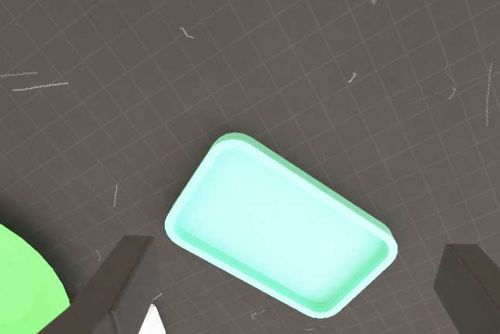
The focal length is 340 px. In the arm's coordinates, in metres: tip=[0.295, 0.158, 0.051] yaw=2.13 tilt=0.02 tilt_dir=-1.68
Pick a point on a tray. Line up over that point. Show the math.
Tray: pixel (278, 228)
Going straight down, the gripper lands at: (288, 144)
Offset right in the image ≈ -0.005 m
Offset up in the image ≈ -0.061 m
Image right, in the arm's axes = (cos(yaw), sin(yaw)) = (cos(2.13), sin(2.13)) = (-0.531, 0.848)
Image up, in the arm's axes = (-sin(yaw), cos(yaw)) = (-0.848, -0.531)
Move = offset right × image right + offset up × image up = -0.005 × (-0.531, 0.848) + (-0.061) × (-0.848, -0.531) = (0.054, 0.028) m
Target = tip + move = (0.295, 0.158) + (0.054, 0.028) = (0.349, 0.186) m
Distance to move = √(0.054² + 0.028²) = 0.061 m
Lined up already (within 0.02 m)? 0.061 ≥ 0.02, so no
